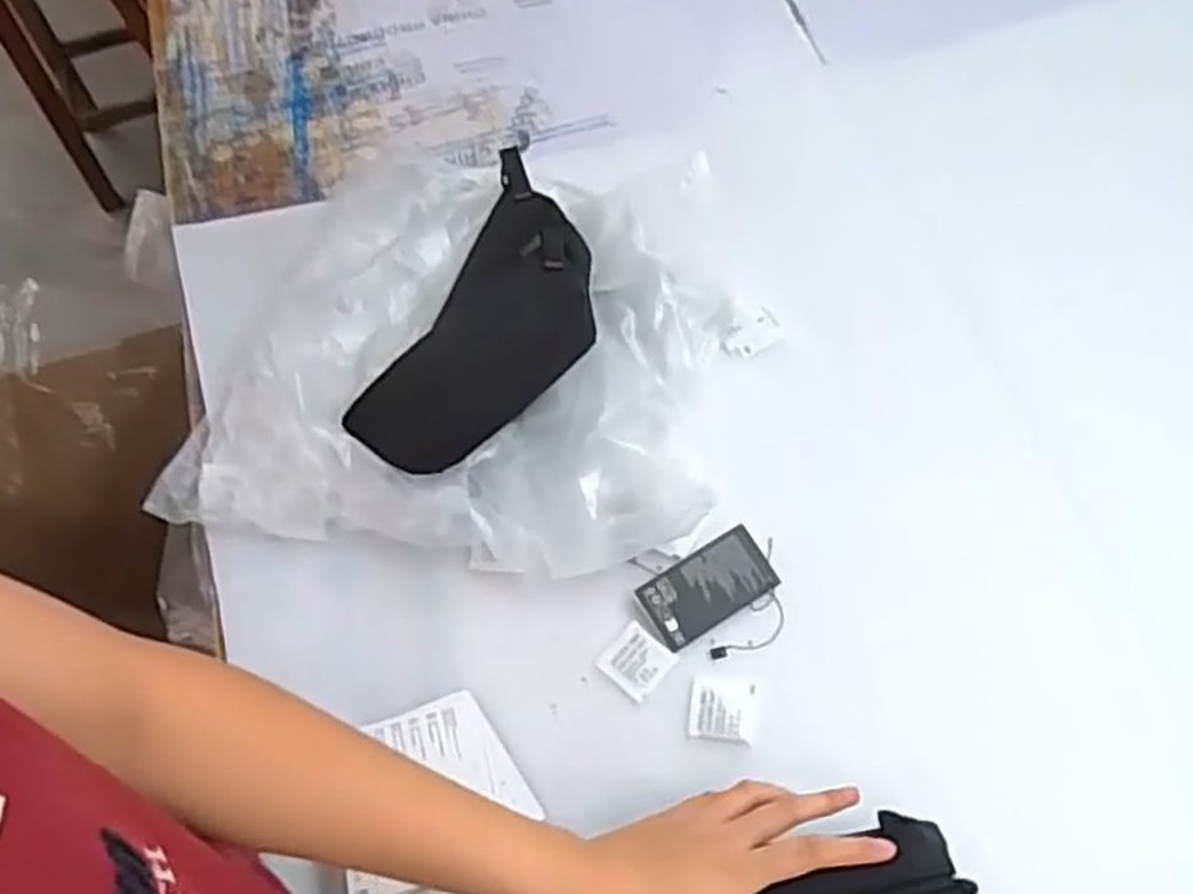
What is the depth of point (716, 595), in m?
0.632
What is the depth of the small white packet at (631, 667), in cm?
62.2
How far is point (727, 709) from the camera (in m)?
0.600
